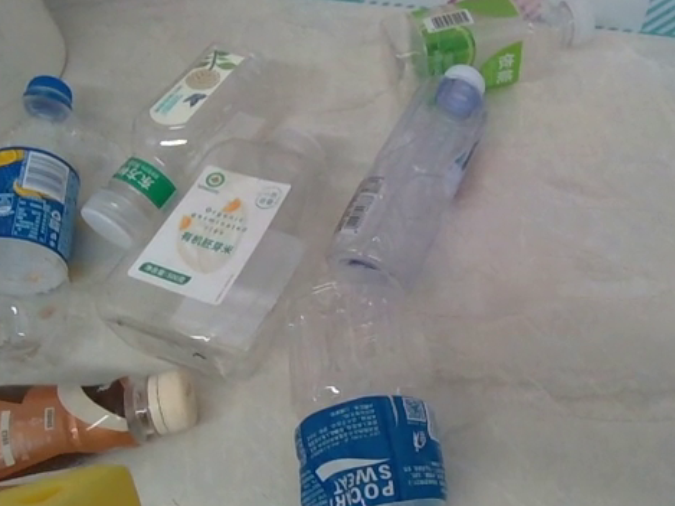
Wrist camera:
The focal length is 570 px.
1. To put the green-labelled bottle at (488,36) at the blue-capped bottle at (20,212), which way in the frame must it move? Answer with up or down.
Down
2. If the fingertips moved straight toward the flat white-labelled bottle at (213,242) and could travel 4 in, would they reach it?
No
3. Considering only straight-line distance, is the brown drink bottle at (41,421) within 5 in of the gripper's fingertips?
No
4. Locate the flat white-labelled bottle at (213,242) first; is the blue-capped bottle at (20,212) on its left or right side in the image?
Left
5. To place the flat white-labelled bottle at (213,242) at the green-labelled bottle at (488,36), which direction across the image would it travel, left or right?
Right
6. does moving the green-labelled bottle at (488,36) to the brown drink bottle at (41,421) mean bringing it closer to the camera or farther from the camera?
Closer
